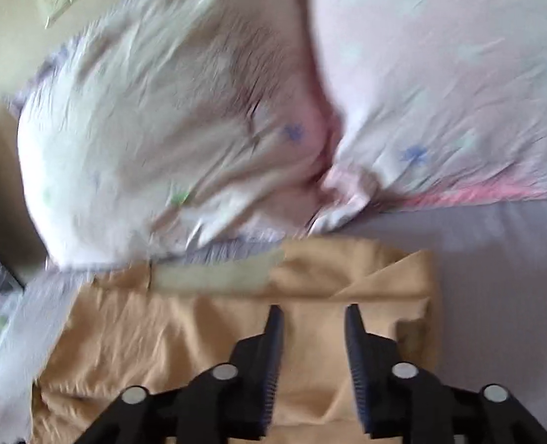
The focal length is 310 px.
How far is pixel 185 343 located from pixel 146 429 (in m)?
0.187

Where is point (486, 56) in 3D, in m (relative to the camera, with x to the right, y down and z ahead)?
(0.126, -0.108, 0.134)

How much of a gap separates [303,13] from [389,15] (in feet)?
0.274

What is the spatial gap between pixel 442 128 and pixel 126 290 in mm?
344

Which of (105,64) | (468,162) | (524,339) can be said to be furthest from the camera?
(105,64)

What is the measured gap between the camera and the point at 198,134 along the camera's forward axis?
0.797 feet

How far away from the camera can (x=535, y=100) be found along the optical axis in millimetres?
132

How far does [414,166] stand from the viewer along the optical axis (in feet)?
0.660

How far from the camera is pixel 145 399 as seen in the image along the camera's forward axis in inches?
2.65

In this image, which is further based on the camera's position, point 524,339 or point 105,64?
point 105,64

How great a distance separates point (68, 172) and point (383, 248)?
31.9cm

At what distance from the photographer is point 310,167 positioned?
0.263 meters

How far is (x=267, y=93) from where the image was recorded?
234mm

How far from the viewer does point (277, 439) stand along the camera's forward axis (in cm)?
15.1

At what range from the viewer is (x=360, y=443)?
0.437ft

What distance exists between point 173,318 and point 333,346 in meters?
0.154

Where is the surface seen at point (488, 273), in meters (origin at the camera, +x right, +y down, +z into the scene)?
(0.158, 0.036, 0.182)

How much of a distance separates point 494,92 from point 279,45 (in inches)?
6.57

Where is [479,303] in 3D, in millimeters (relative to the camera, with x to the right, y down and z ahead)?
(140, 55, 169)

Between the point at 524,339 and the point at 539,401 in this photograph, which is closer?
the point at 539,401

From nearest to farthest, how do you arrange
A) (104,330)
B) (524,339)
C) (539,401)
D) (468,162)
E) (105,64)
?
(539,401) < (524,339) < (468,162) < (105,64) < (104,330)

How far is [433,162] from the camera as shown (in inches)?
7.53

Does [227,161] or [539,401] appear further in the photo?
[227,161]
